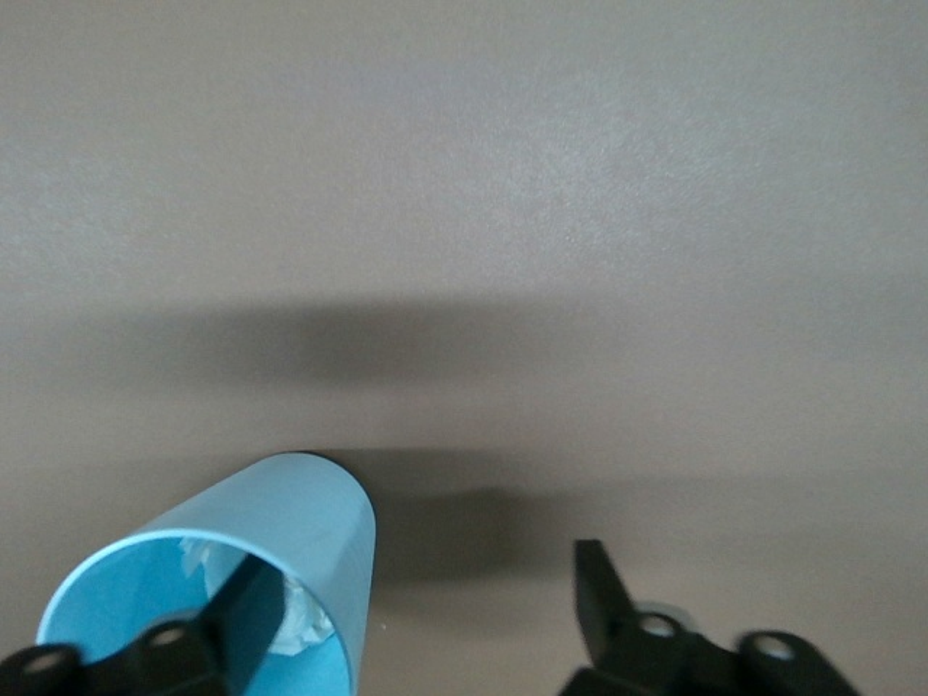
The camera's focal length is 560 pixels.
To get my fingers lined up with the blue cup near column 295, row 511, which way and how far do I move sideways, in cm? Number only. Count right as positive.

-3.8

